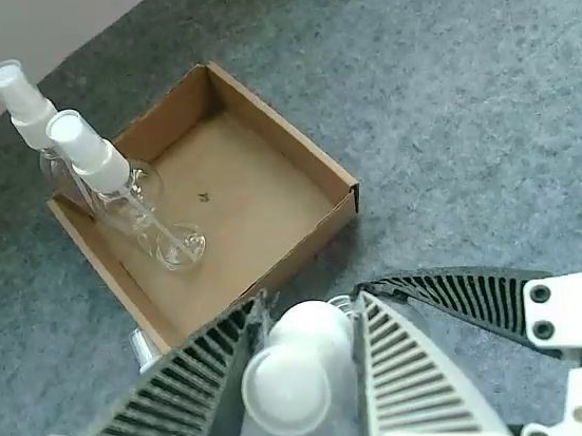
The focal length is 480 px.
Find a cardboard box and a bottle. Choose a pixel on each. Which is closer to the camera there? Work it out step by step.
Cardboard box: at (267, 198), depth ≈ 33.4 cm
Bottle: at (108, 173), depth ≈ 28.0 cm
Depths: 28.0 < 33.4
Answer: bottle
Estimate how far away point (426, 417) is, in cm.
8.7
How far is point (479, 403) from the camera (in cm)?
8.9
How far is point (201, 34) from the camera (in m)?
0.402
